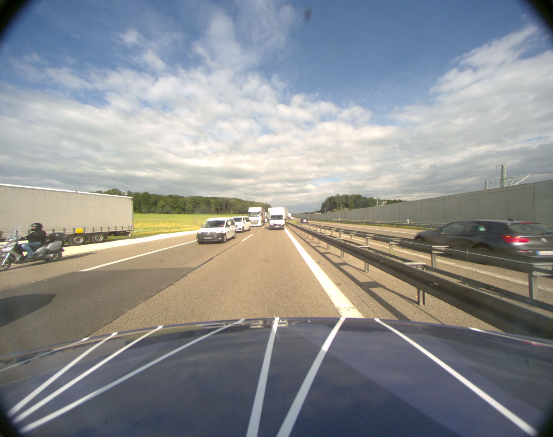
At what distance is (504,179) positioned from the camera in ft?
130

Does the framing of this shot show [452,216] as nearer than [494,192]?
No

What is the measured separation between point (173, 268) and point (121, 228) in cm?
1456

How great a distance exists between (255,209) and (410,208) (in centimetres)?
2904

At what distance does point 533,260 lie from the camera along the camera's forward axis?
4853 mm

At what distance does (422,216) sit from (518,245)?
110 ft

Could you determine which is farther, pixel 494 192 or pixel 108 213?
pixel 494 192

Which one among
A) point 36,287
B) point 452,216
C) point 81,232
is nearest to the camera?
point 36,287

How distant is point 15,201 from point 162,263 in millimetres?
11924

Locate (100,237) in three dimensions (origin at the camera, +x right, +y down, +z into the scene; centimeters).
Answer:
(-1447, 139, 1586)

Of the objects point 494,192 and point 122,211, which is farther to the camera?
point 494,192

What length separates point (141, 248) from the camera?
12.4 metres

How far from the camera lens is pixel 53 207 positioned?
1315 centimetres

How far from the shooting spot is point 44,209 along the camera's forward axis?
12724 millimetres

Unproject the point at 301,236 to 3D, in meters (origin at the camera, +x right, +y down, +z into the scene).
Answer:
(2.09, 1.39, 16.69)

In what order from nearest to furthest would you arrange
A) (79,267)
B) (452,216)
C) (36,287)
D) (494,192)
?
(36,287) → (79,267) → (494,192) → (452,216)

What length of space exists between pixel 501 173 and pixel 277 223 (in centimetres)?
4882

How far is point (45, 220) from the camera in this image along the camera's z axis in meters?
12.7

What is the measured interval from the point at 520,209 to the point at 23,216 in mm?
41266

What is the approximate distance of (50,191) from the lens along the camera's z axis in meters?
13.0

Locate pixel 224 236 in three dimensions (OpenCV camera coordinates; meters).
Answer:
(-3.53, 1.04, 12.98)

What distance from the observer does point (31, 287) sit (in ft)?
17.5

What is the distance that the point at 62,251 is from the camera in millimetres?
8503
